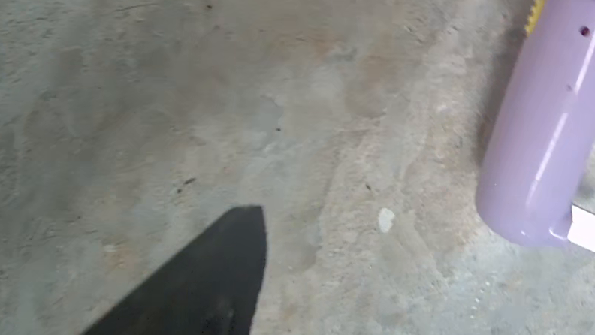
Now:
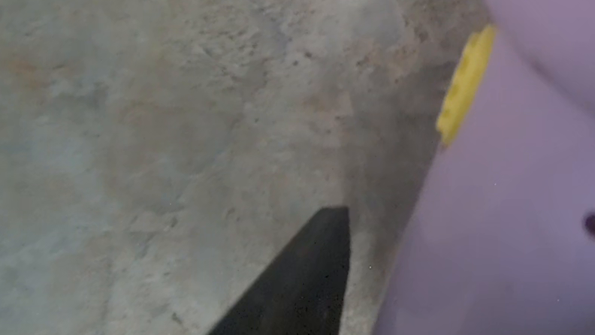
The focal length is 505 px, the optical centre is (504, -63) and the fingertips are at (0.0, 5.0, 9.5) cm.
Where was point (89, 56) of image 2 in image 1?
[352, 34]
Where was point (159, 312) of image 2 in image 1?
[359, 182]
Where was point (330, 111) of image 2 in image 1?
[462, 55]
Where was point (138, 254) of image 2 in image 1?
[355, 145]
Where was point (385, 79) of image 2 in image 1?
[488, 38]
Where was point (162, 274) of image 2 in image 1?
[365, 157]
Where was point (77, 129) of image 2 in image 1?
[338, 72]
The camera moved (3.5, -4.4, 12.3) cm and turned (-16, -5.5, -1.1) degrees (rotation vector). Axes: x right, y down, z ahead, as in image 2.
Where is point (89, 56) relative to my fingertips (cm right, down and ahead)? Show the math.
Same point in image 1: (352, 34)
Lens distortion: small
Corrected for the turn = (352, 34) rotated by (16, 5.5, 1.1) degrees = (405, -111)
Parallax in x = 405 − 89 = 316 px
Pixels from centre = 405 − 504 = -99 px
Depth = (focal length × move right − pixels from centre × move ahead) ÷ parallax = (505 × 3.5 − (-99) × 12.3) ÷ 316 = (1767.5 − (-1217.7)) ÷ 316 = 2985.2 ÷ 316 = 9.4 cm
Right of the camera = (x − centre x) × depth ÷ focal length = (89 − 504) × 9.4 ÷ 505 = -7.7 cm
Down from the camera = (y − centre y) × depth ÷ focal length = (56 − (-63)) × 9.4 ÷ 505 = 2.2 cm
From the fingertips = (right, down, depth) − fingertips = (-7.7, 2.2, 9.4) − (0.0, 5.0, 9.5) = (-7.7, -2.8, -0.1) cm
If I closed now, would that point be between the fingertips? no
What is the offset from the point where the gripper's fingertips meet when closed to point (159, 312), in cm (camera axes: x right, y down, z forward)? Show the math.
Same point in image 1: (359, 182)
Lens distortion: small
Corrected for the turn = (359, 182) rotated by (16, 5.5, 1.1) degrees = (418, 20)
Parallax in y = 20 − 312 = -292 px
Pixels from centre = 20 − (-63) = 83 px
Depth = (focal length × move down − pixels from centre × move ahead) ÷ parallax = (505 × (-4.4) − 83 × 12.3) ÷ (-292) = (-2222 − 1020.9) ÷ (-292) = -3242.9 ÷ (-292) = 11.1 cm
Right of the camera ≈ -7.6 cm
Down from the camera ≈ 7.7 cm
From the fingertips = (right, down, depth) − fingertips = (-7.6, 7.7, 11.1) − (0.0, 5.0, 9.5) = (-7.6, 2.7, 1.6) cm
If I closed now, would that point be between the fingertips? no
